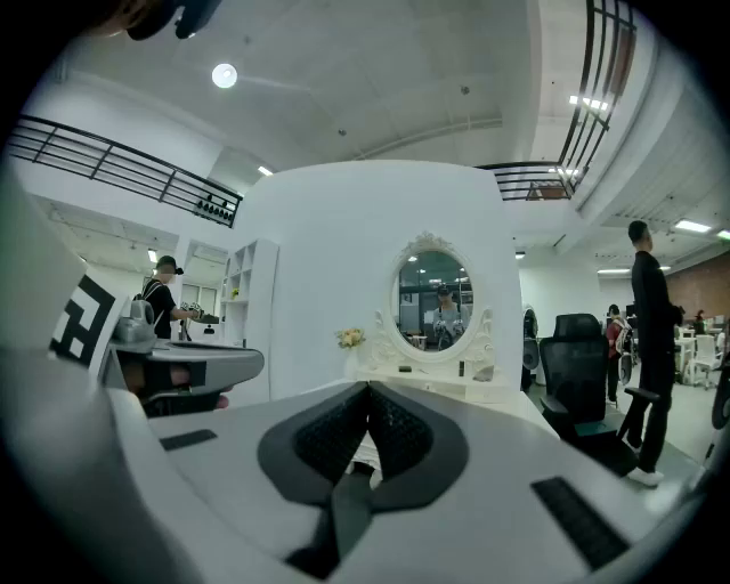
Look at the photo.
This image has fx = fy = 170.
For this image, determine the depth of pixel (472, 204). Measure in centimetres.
I'd estimate 85.5 cm.
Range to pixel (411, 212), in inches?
Its depth is about 40.7 in.
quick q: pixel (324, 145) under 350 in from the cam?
Yes.
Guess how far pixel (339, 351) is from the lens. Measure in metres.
The camera is 1.132 m from pixel (339, 351).
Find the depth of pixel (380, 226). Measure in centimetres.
Somewhere near 112.9 cm.
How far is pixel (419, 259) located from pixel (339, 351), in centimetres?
Somewhere around 79.1 cm.
